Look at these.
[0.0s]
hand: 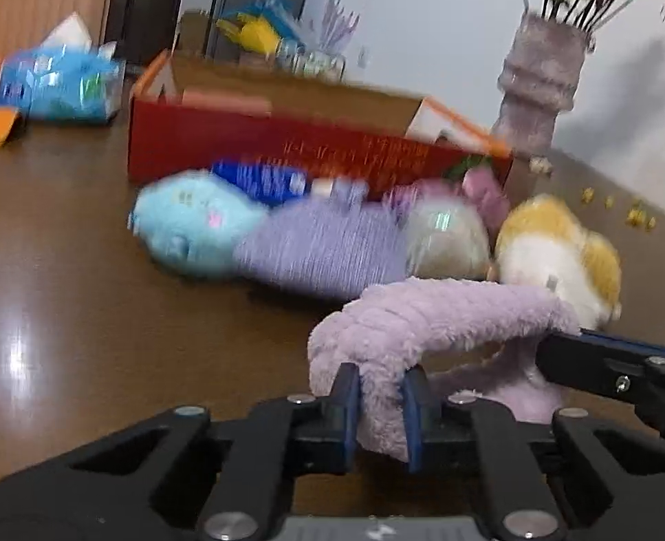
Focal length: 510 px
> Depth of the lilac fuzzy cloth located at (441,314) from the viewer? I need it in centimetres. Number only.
16.4
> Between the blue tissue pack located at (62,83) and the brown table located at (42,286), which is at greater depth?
blue tissue pack
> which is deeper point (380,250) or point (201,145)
point (201,145)
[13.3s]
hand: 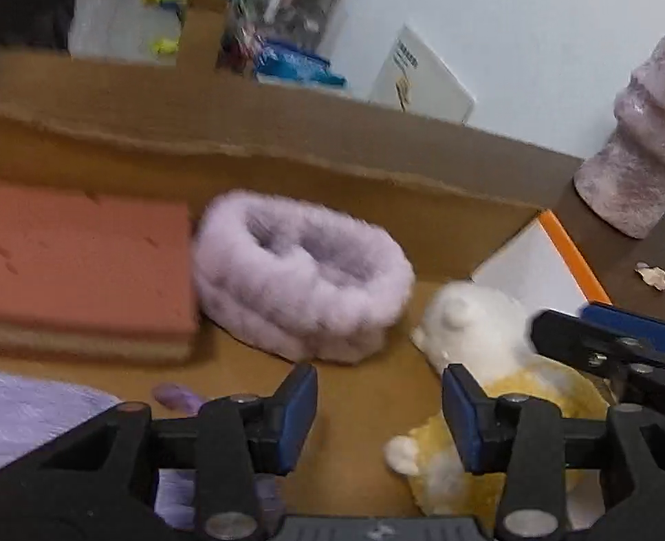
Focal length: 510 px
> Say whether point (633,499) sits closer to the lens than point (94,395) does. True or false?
True
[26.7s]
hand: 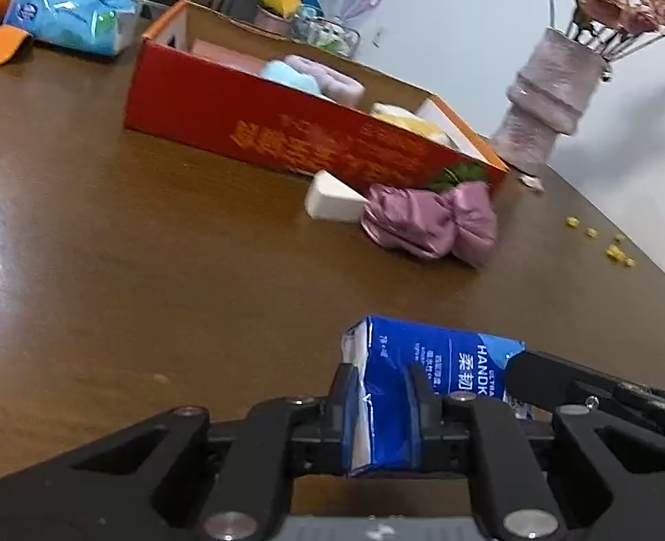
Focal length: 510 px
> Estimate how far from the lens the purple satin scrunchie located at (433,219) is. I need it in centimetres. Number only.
36.4
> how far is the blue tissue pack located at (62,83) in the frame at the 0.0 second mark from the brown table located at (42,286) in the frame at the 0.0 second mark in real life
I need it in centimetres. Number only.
30.4
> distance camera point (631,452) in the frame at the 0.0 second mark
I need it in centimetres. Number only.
7.6
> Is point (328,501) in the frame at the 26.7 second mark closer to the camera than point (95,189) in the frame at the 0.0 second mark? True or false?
True
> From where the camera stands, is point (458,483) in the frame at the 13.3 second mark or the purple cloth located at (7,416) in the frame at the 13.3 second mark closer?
purple cloth located at (7,416) in the frame at the 13.3 second mark
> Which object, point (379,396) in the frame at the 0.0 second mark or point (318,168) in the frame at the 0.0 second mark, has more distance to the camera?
point (318,168) in the frame at the 0.0 second mark
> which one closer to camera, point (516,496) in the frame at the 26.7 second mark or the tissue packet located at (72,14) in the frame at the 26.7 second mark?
point (516,496) in the frame at the 26.7 second mark
